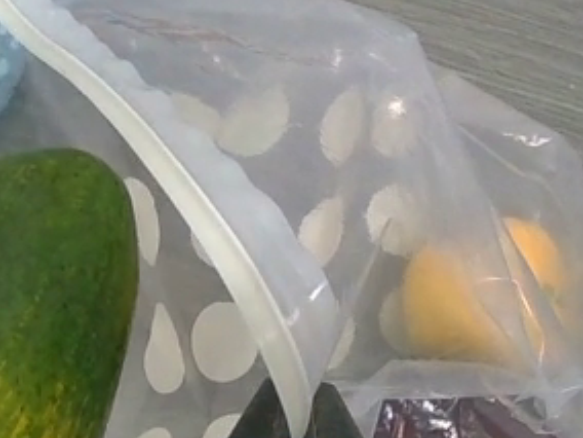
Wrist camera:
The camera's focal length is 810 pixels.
Which of the spot at pixel <417, 360> and the spot at pixel <319, 19> is the camera farther from?

the spot at pixel <319, 19>

Find the depth of the spot at pixel <37, 404>. Measure in cm.

14.0 cm

Does the spot at pixel <430, 389> lie beyond 80 cm of the camera? Return a boolean.

false

Quick one: depth of the spot at pixel <559, 126> (cm)?

37.5 cm

What is the distance between the camera and the spot at pixel <471, 144> (cm)?

37.1 cm

What's the distance to the spot at pixel <542, 290> from the camera position (cm)?

34.7 cm

How far do you reckon the spot at pixel <319, 19> is from the spot at pixel <430, 389> (cm)?

18.0 cm

